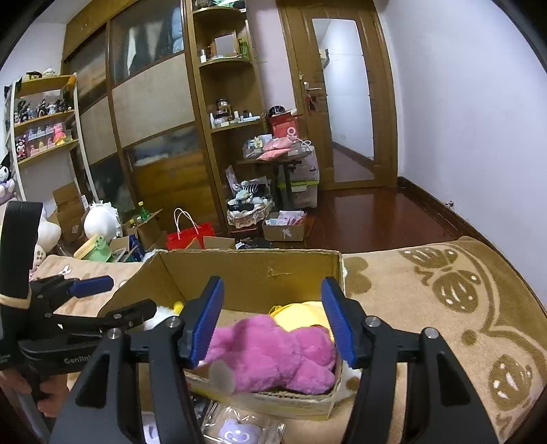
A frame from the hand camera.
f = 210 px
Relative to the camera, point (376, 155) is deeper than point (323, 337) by 153.8 centimeters.
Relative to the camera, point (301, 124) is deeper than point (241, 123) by 45.9 centimeters.
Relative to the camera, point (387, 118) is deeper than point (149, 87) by 54.7 centimeters.
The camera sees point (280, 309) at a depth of 22.4 centimeters.
